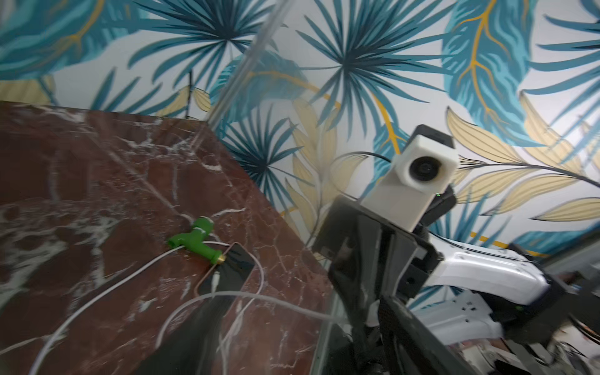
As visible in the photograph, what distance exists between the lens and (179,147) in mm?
583

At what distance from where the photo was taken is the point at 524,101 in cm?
51.9

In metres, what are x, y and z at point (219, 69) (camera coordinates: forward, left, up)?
(0.680, 0.258, 0.353)

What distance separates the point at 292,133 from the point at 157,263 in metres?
0.52

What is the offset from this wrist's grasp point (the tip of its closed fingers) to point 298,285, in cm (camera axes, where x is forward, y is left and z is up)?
(48.2, 0.3, -20.4)

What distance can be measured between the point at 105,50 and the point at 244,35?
370 mm

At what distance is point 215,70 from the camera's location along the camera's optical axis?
0.67m

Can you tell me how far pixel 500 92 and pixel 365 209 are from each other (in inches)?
23.89

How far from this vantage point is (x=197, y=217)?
0.48 meters

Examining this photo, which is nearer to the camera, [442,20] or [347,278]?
[347,278]

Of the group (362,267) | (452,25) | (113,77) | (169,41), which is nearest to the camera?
(362,267)

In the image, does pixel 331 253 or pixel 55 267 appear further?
pixel 55 267

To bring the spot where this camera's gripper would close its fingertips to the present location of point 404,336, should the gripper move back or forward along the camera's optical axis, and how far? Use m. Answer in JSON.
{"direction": "back", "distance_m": 0.022}

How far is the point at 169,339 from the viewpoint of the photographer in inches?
2.67

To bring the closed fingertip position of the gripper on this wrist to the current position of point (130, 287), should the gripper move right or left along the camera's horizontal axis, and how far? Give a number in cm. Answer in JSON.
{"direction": "left", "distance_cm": 25.3}

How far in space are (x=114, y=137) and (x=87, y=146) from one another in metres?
0.06

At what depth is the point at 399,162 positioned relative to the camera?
0.537ft

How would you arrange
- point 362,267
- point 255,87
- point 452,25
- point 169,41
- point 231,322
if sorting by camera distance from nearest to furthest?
1. point 362,267
2. point 231,322
3. point 169,41
4. point 452,25
5. point 255,87

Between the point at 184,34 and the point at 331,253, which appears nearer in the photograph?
the point at 331,253

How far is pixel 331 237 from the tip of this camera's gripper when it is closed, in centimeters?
11.7

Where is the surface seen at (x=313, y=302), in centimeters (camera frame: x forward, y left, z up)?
(57.9, -4.0, -29.8)

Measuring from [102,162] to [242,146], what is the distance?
0.45 metres

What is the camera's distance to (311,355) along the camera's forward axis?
18.29 inches

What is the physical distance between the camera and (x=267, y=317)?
17.66 inches

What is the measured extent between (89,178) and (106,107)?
0.758 feet

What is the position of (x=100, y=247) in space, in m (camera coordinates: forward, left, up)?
(0.318, 0.303, -0.087)

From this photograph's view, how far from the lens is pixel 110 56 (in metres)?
0.44
